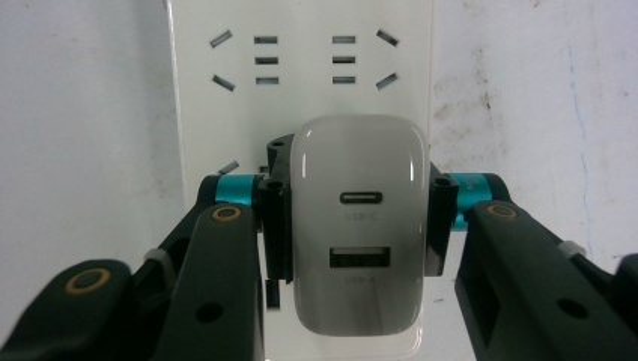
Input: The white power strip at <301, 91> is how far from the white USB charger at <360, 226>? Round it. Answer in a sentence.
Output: The white USB charger at <360, 226> and the white power strip at <301, 91> sit about 2 inches from each other.
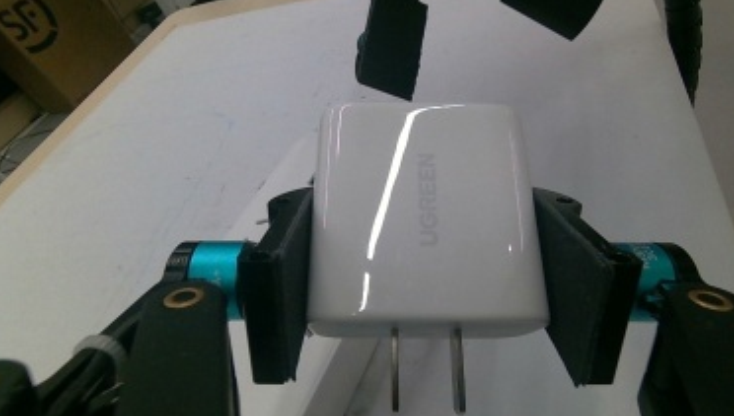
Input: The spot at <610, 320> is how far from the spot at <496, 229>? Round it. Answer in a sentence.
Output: The spot at <496, 229> and the spot at <610, 320> sit about 1 inch from each other.
